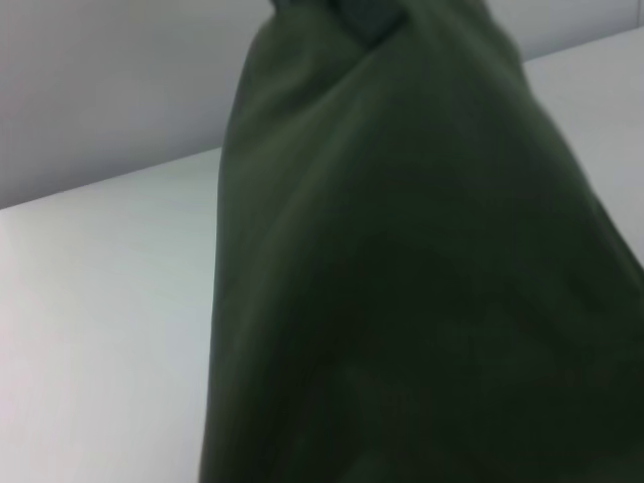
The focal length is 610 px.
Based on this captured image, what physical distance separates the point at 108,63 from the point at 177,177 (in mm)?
137

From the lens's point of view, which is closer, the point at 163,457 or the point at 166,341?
the point at 163,457

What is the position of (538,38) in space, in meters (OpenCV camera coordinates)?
(0.262, -0.246, 0.748)

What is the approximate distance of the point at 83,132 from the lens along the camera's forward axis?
0.642 m

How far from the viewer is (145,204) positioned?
1.823 feet

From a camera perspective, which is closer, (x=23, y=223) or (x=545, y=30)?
(x=23, y=223)

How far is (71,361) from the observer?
0.368m

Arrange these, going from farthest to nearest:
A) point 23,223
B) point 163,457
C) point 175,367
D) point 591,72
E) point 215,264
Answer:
point 591,72
point 23,223
point 215,264
point 175,367
point 163,457

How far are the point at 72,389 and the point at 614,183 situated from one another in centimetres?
37.9

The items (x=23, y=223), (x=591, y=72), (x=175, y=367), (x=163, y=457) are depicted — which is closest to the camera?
(x=163, y=457)

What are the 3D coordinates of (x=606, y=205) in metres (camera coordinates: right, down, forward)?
(0.191, -0.024, 0.413)

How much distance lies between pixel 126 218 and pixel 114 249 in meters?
0.054

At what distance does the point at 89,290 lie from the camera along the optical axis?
0.437 metres

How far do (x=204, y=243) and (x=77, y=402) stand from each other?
167 millimetres

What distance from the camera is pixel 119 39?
61.4 cm

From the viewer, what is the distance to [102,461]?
0.294m

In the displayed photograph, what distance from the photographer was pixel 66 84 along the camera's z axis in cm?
61.6

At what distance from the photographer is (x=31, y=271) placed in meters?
0.477

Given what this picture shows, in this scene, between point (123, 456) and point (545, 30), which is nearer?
point (123, 456)

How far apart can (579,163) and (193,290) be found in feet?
1.003

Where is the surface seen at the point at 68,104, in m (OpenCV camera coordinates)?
(-0.255, -0.138, 0.625)

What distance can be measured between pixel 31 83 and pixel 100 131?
0.252 feet

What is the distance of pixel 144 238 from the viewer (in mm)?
495
